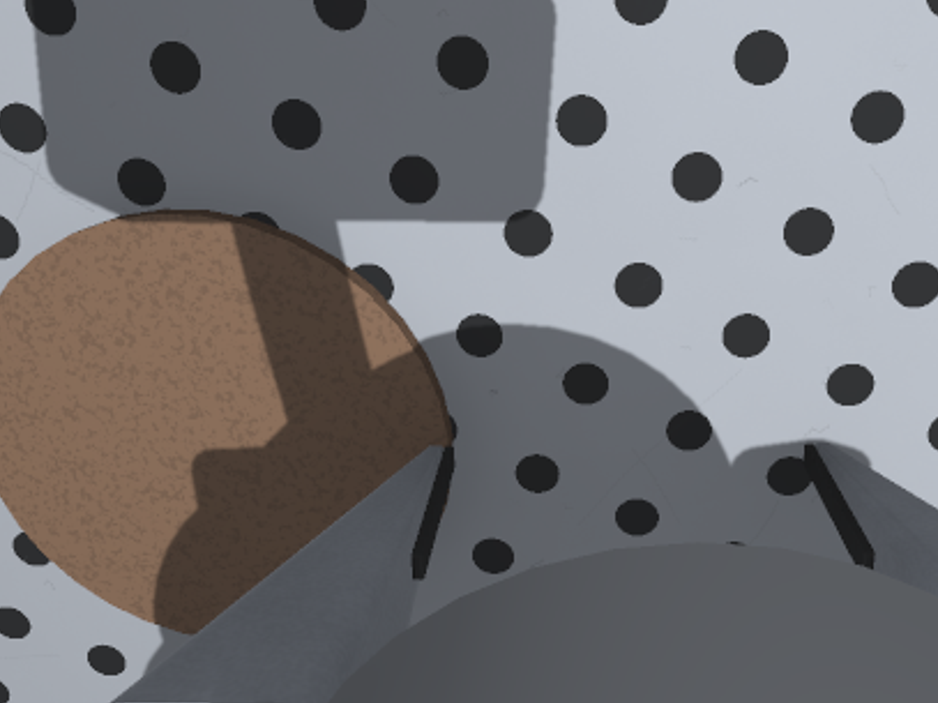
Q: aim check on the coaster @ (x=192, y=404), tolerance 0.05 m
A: nope
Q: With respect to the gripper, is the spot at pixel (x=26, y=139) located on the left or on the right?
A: left
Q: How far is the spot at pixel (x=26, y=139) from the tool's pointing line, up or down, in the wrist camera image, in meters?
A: up by 0.062 m
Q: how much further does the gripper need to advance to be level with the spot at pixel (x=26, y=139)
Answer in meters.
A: 0.007 m
